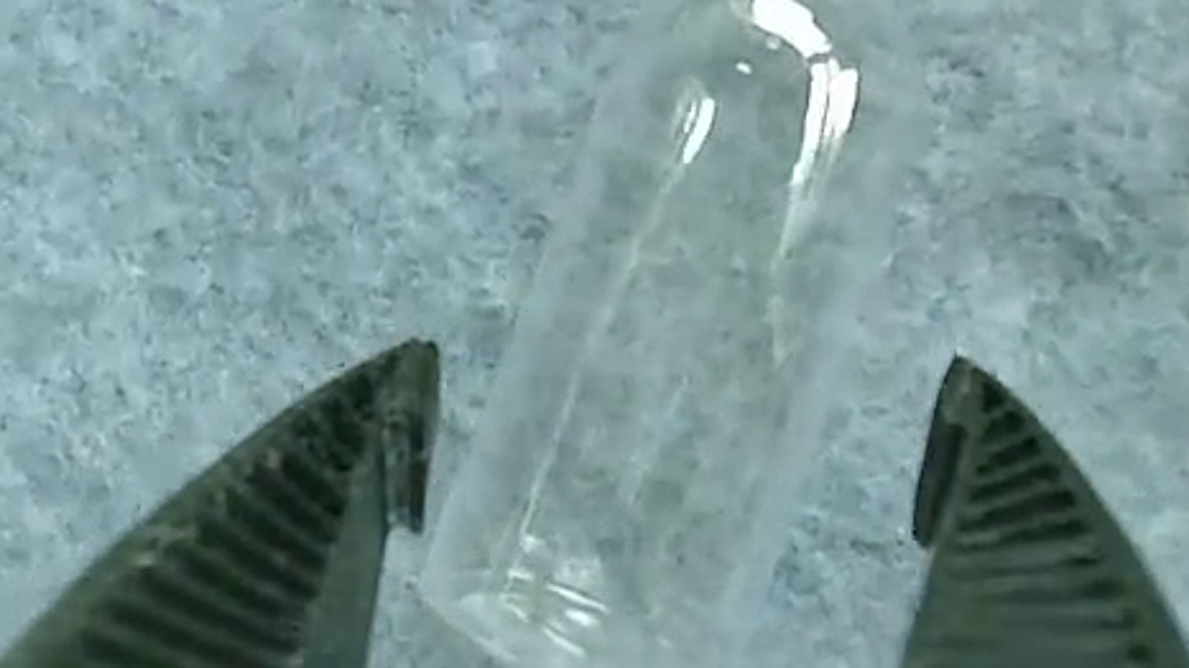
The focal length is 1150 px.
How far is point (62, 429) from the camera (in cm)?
18.9
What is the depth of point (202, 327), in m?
0.188
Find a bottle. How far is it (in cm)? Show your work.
Position in the image: (605, 546)
Opposite edges: (562, 217), (842, 320)
Size in the image = √((842 − 562)² + (320 − 217)²) = 298 px
Physical size ≈ 4.5 cm
Depth = focal length × physical size ÷ size in the image = 1150 × 4.5 ÷ 298 = 17.4 cm
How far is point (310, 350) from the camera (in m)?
0.184
